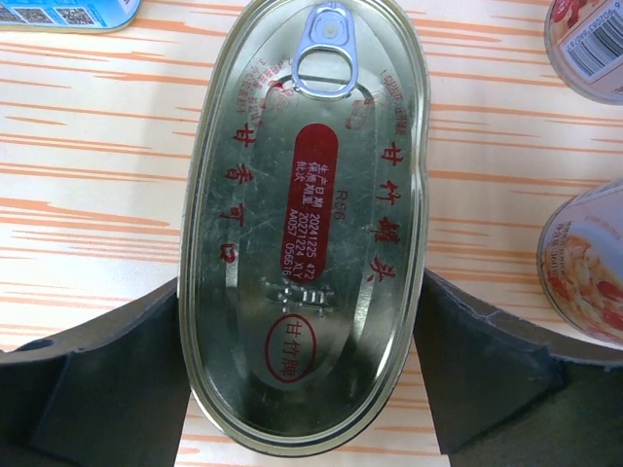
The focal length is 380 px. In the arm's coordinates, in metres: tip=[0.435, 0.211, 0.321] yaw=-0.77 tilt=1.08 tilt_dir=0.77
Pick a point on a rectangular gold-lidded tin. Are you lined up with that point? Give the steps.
Rectangular gold-lidded tin: pixel (306, 218)
Going straight down, the gripper lands at: (306, 277)
Offset right in the picture ≈ -0.002 m
Offset up in the picture ≈ 0.013 m
Picture right, in the arm's axes = (cos(yaw), sin(yaw)) = (cos(-0.77), sin(-0.77)) = (0.718, -0.696)
Picture up, in the arm's axes = (-sin(yaw), cos(yaw)) = (0.696, 0.718)
Move = offset right * picture right + offset up * picture up = -0.002 * (0.718, -0.696) + 0.013 * (0.696, 0.718) = (0.008, 0.011) m
New position = tip + move = (0.435, 0.211) + (0.008, 0.011) = (0.443, 0.222) m
Distance to move = sqrt(0.008^2 + 0.011^2) = 0.014 m
Lined up (within 0.02 m)? 0.014 < 0.02, so yes
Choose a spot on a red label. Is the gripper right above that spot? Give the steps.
Red label: pixel (314, 164)
Going straight down, the gripper lands at: (306, 277)
Offset right in the picture ≈ 0.000 m
Offset up in the picture ≈ 0.030 m
Picture right, in the arm's axes = (cos(yaw), sin(yaw)) = (cos(-0.77), sin(-0.77)) = (0.718, -0.696)
Picture up, in the arm's axes = (-sin(yaw), cos(yaw)) = (0.696, 0.718)
Move = offset right * picture right + offset up * picture up = 0.000 * (0.718, -0.696) + 0.030 * (0.696, 0.718) = (0.021, 0.022) m
New position = tip + move = (0.435, 0.211) + (0.021, 0.022) = (0.456, 0.233) m
Distance to move = sqrt(0.021^2 + 0.022^2) = 0.030 m
Lined up (within 0.02 m)? 0.030 >= 0.02, so no
